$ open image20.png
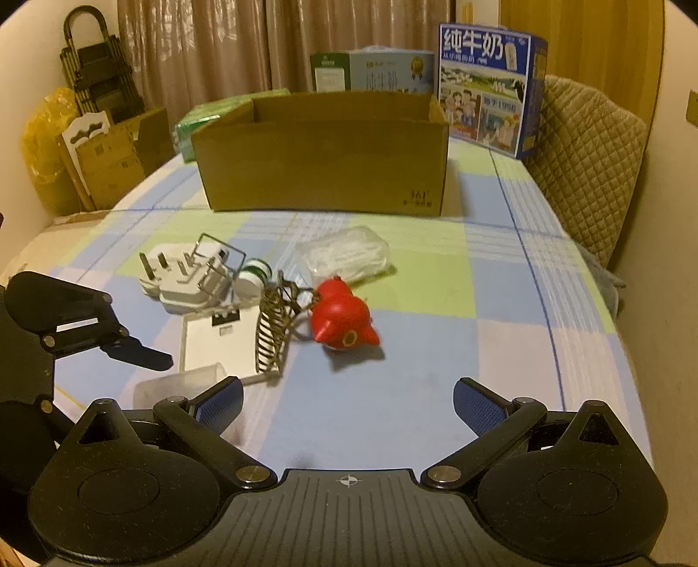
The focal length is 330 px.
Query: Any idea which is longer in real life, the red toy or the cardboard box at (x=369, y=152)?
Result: The cardboard box
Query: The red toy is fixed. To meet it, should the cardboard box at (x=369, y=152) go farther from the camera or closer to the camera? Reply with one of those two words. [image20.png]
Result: Closer
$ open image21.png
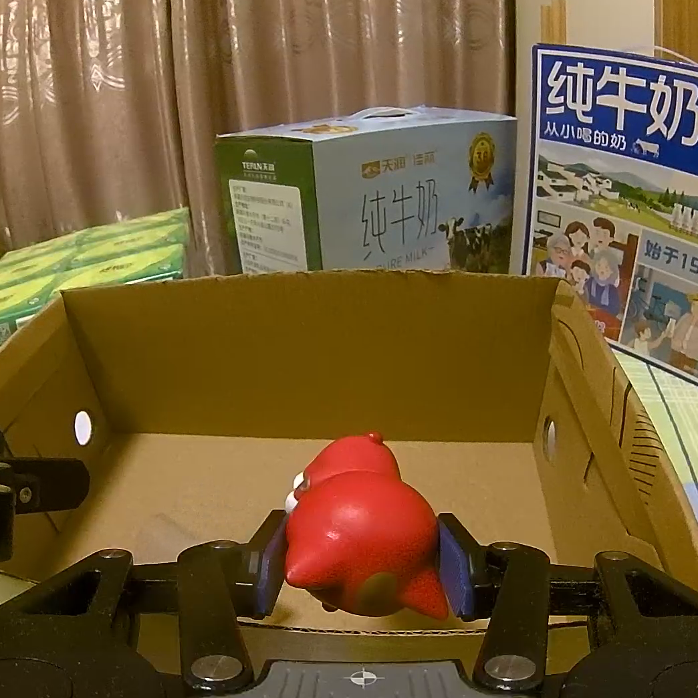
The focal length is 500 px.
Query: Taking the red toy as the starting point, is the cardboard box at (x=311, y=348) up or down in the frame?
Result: Up
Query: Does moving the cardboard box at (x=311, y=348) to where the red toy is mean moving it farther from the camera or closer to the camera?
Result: Closer
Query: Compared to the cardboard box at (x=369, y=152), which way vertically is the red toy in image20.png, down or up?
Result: Down
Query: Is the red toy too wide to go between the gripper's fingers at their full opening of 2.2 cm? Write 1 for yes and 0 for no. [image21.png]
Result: 1
